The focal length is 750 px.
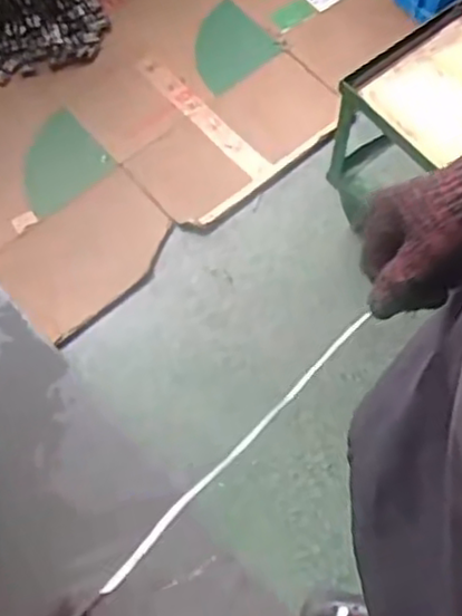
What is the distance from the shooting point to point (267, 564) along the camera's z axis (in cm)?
125.2

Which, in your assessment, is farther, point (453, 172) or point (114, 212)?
point (114, 212)

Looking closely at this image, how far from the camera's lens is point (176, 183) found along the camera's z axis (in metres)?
1.507

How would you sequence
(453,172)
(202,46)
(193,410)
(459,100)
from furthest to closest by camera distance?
(202,46)
(193,410)
(459,100)
(453,172)

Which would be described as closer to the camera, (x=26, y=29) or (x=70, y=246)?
(x=70, y=246)

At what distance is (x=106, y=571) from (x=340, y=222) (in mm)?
1071

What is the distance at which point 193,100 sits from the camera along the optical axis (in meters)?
1.569

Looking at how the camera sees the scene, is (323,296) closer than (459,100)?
No

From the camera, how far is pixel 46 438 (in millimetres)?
573

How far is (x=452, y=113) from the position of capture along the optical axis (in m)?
1.086

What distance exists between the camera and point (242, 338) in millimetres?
1406

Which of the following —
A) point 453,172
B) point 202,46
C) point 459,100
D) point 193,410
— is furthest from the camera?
point 202,46

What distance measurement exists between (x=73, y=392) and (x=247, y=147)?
1.050m

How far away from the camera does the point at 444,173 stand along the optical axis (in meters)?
0.516

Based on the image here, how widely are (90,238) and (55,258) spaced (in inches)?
3.00

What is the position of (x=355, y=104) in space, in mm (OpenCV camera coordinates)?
(193, -316, 1140)

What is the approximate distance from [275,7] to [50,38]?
20.35 inches

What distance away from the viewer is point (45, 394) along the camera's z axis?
58.3cm

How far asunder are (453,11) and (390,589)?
85.4 centimetres

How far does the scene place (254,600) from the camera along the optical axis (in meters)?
0.513

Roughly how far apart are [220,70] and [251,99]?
0.093 meters

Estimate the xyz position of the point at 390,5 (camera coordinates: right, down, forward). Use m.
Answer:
(0.360, -0.686, 1.638)

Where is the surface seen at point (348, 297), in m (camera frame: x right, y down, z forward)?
(0.221, -0.021, 1.410)
